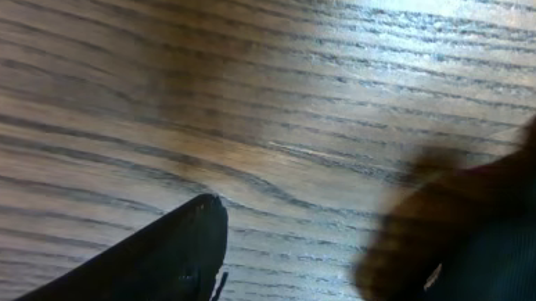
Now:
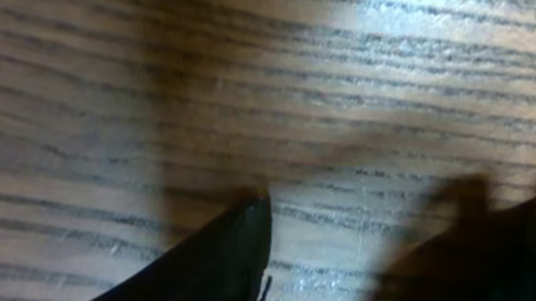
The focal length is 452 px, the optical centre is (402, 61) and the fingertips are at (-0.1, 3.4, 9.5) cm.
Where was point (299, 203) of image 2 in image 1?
[316, 149]
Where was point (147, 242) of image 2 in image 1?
[194, 176]
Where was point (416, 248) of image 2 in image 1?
[414, 193]
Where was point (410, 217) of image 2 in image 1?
[408, 165]
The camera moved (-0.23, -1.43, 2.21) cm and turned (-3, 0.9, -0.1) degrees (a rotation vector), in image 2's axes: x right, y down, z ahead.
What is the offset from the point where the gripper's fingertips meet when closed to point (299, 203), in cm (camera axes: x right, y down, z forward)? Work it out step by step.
Match in image 1: (316, 149)
Lens distortion: small
Without the rotation = (316, 149) rotated by (3, -0.9, 0.1) degrees = (309, 125)
Parallax in y = 125 − 203 = -78 px
Pixels from centre = 125 − 61 = 64 px
Depth = (focal length × move down − pixels from centre × move ahead) ÷ parallax = (452 × (-1.43) − 64 × 2.21) ÷ (-78) = (-646.36 − 141.44) ÷ (-78) = -787.8 ÷ (-78) = 10.1 cm
Right of the camera = (x − centre x) × depth ÷ focal length = (299 − 402) × 10.1 ÷ 452 = -2.3 cm
Down from the camera = (y − centre y) × depth ÷ focal length = (203 − 61) × 10.1 ÷ 452 = 3.2 cm
From the fingertips = (right, down, depth) − fingertips = (-2.3, 3.2, 10.1) − (-0.1, 3.4, 9.5) = (-2.2, -0.2, 0.6) cm
Would closing now pinch that exact spot? maybe
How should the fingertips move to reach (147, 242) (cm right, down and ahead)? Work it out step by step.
Match in image 1: (194, 176)
Lens distortion: small
Without the rotation = (194, 176) rotated by (3, -0.9, 0.1) degrees = (188, 151)
Parallax in y = 151 − 242 = -91 px
Pixels from centre = 151 − 61 = 90 px
Depth = (focal length × move down − pixels from centre × move ahead) ÷ parallax = (452 × (-1.43) − 90 × 2.21) ÷ (-91) = (-646.36 − 198.9) ÷ (-91) = -845.26 ÷ (-91) = 9.3 cm
Right of the camera = (x − centre x) × depth ÷ focal length = (147 − 402) × 9.3 ÷ 452 = -5.2 cm
Down from the camera = (y − centre y) × depth ÷ focal length = (242 − 61) × 9.3 ÷ 452 = 3.7 cm
From the fingertips = (right, down, depth) − fingertips = (-5.2, 3.7, 9.3) − (-0.1, 3.4, 9.5) = (-5.1, 0.3, -0.2) cm
Would closing now pinch that exact spot? no
